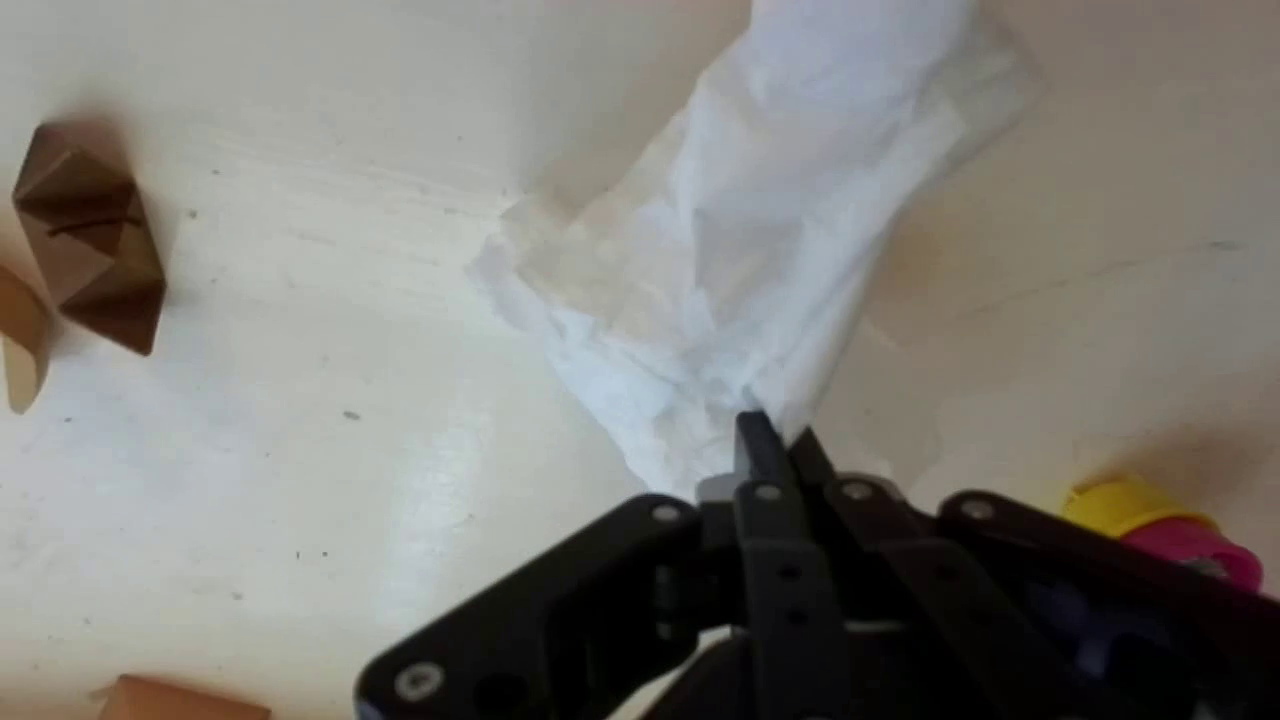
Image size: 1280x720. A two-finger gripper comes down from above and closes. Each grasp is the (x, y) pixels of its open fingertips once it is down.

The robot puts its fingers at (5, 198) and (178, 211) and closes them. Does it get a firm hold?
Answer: Yes

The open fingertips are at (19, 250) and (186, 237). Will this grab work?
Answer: Yes

